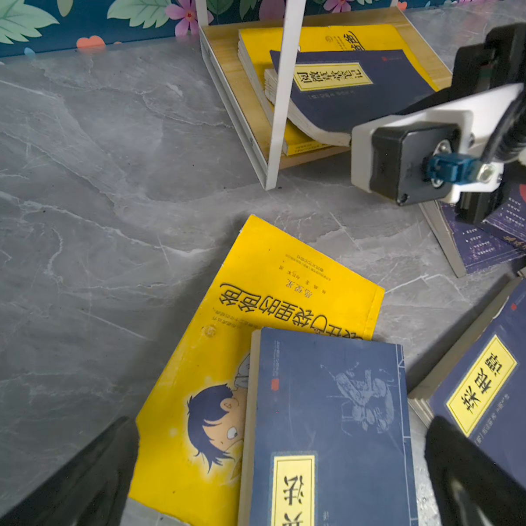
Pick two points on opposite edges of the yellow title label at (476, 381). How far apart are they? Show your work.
Physical size ≈ 3.2 cm
Edges: (466, 374), (495, 395)
Size in pixels = √((495 - 466)² + (395 - 374)²) = 36 px
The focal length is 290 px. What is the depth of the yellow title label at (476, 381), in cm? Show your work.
Depth = focal length · physical size / size in pixels = 290 · 3.2 / 36 = 25.8 cm
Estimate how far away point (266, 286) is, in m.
0.252
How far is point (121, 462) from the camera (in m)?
0.084
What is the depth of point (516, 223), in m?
0.312
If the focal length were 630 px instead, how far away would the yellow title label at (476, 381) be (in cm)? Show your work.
Depth = focal length · physical size / size in pixels = 630 · 3.2 / 36 = 56.0 cm
